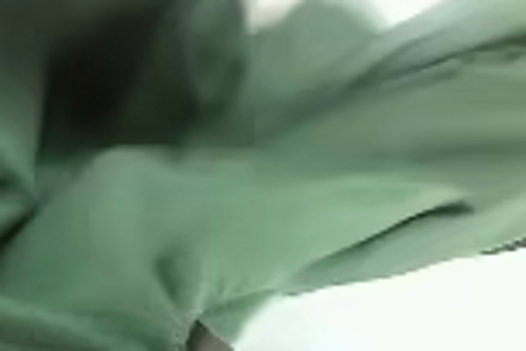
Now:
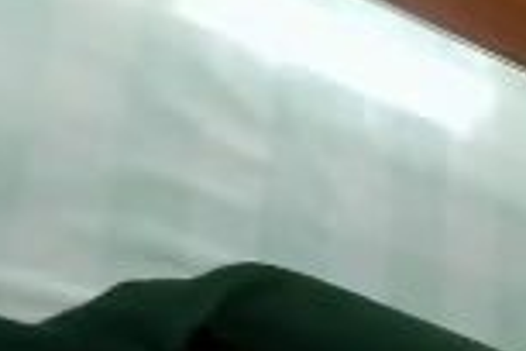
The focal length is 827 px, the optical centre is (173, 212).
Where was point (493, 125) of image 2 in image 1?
out of view
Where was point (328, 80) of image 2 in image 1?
out of view
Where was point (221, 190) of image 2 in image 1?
out of view
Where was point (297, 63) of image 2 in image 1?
out of view
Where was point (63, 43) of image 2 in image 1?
out of view
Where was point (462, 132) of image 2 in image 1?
out of view
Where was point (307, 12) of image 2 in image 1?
out of view
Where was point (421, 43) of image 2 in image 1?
out of view
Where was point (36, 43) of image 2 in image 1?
out of view
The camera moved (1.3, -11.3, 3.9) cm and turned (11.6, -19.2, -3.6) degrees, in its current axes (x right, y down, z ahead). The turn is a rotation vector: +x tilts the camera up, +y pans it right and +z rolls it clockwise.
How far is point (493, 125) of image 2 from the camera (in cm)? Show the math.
In image 1: out of view, so can't triangulate
Depth by eye ≈ 47.1 cm
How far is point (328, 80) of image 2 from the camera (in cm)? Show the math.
In image 1: out of view, so can't triangulate
Depth by eye ≈ 41.8 cm
